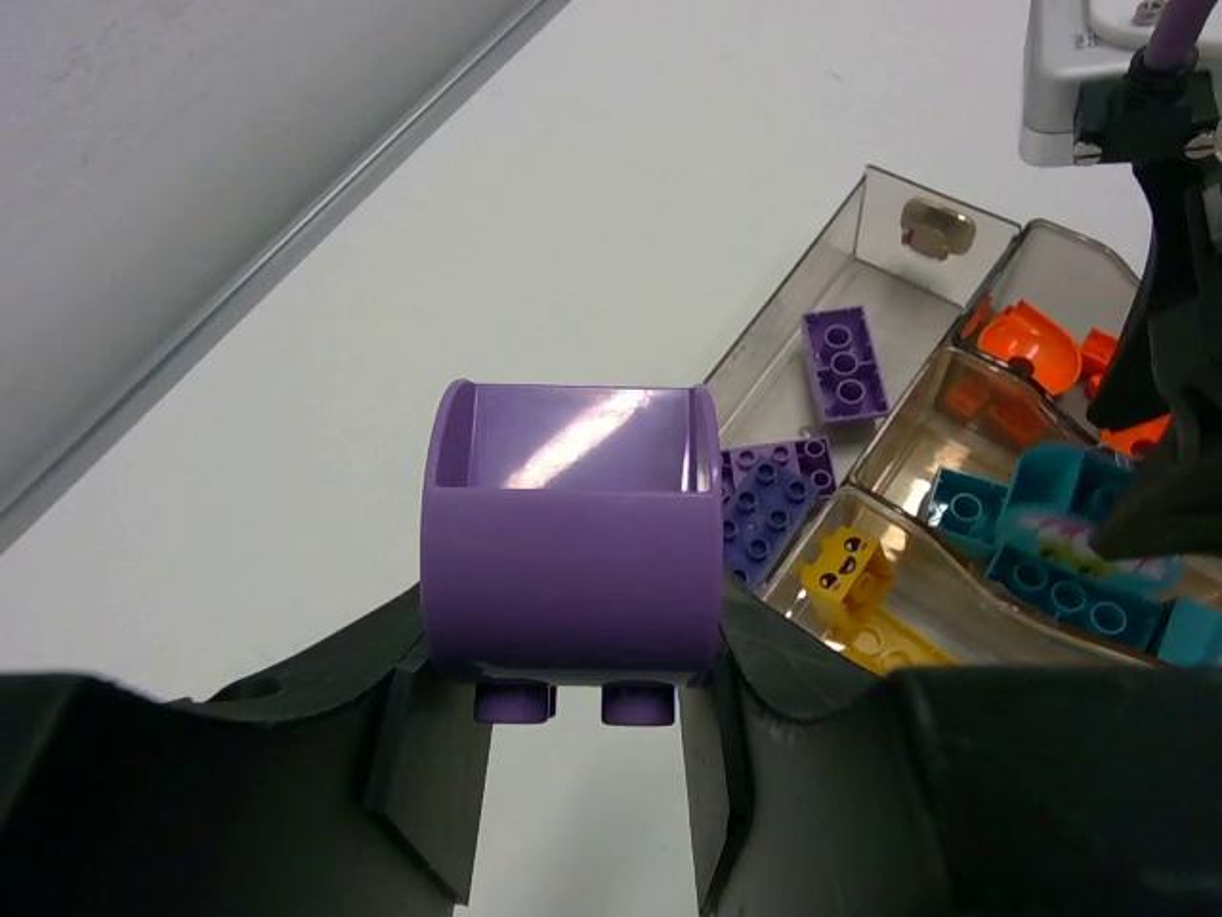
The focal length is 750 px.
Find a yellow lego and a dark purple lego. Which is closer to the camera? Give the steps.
Yellow lego: at (846, 581), depth: about 30.0 cm
Dark purple lego: at (569, 511), depth: about 7.8 cm
Comparison: 7.8 < 30.0
Answer: dark purple lego
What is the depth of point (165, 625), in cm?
39.5
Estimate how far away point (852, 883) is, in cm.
4.8
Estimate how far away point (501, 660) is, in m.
0.082
